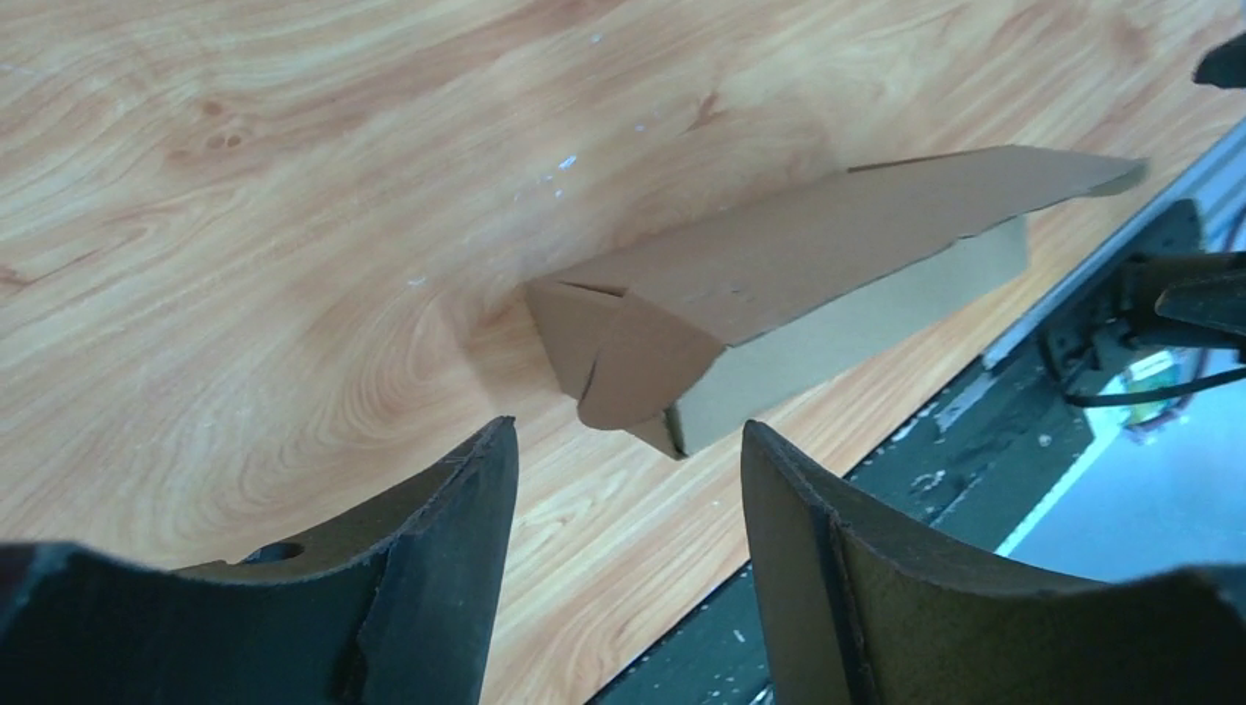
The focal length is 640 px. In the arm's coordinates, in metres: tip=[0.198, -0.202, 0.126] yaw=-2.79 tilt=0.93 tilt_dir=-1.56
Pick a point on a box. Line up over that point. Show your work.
Box: at (698, 323)
Going straight down, the gripper lands at: (600, 423)
Gap right in the picture ≈ 0.017 m
Gap up in the picture ≈ 0.027 m
Picture right, in the arm's axes = (cos(yaw), sin(yaw)) = (cos(-2.79), sin(-2.79)) = (-0.939, -0.344)
Picture up, in the arm's axes = (-sin(yaw), cos(yaw)) = (0.344, -0.939)
Move = gap right · picture right + gap up · picture up = 0.017 · (-0.939, -0.344) + 0.027 · (0.344, -0.939) = (-0.007, -0.031) m
Target = tip + move = (0.198, -0.202) + (-0.007, -0.031) = (0.191, -0.233) m
Length of the move = √((-0.007)² + (-0.031)²) = 0.032 m
Already lined up (within 0.02 m)? 0.032 ≥ 0.02, so no
